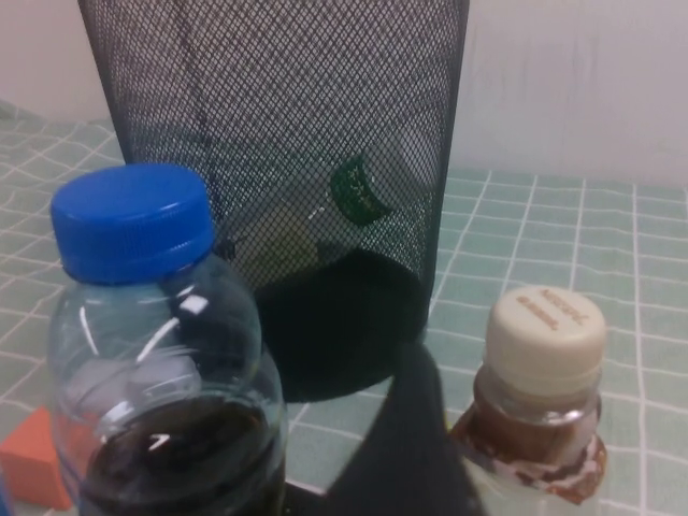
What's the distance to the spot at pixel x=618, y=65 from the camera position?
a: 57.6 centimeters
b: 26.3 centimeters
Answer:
a
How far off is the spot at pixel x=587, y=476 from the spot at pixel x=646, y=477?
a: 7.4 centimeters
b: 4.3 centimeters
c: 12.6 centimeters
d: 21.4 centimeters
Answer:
a
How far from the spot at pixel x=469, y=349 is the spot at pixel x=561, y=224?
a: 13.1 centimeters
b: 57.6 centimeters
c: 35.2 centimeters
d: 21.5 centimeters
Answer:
d
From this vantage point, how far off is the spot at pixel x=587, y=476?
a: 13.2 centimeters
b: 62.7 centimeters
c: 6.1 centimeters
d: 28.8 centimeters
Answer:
d
